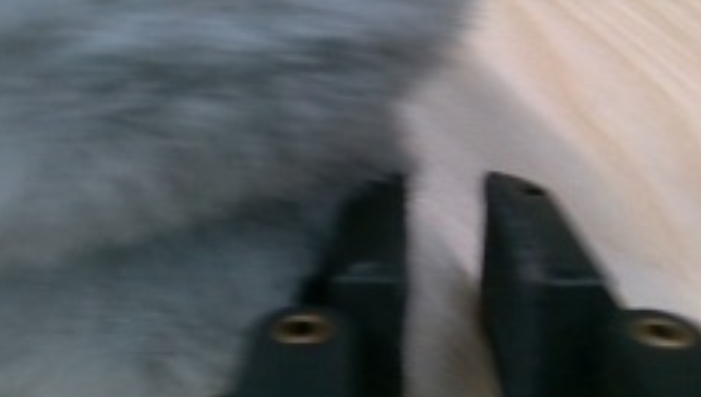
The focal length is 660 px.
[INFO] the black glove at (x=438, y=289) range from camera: Not visible.
[INFO] the spot at (x=112, y=16)–the spot at (x=582, y=326) distance: 5.8 cm.
